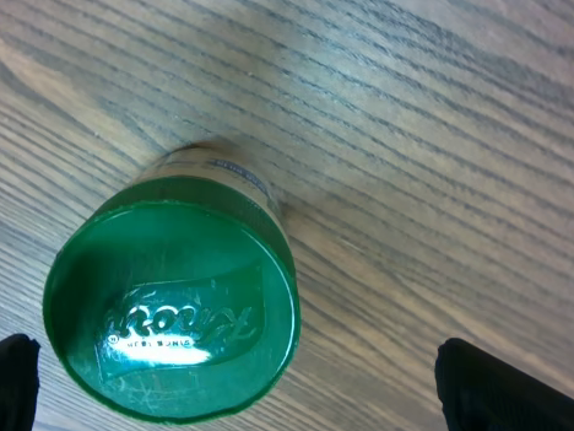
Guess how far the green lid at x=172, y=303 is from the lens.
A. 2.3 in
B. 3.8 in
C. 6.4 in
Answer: B
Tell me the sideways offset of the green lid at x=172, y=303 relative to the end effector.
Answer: left: 0.7 in
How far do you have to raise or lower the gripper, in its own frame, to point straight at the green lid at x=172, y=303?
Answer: up: 0.4 in
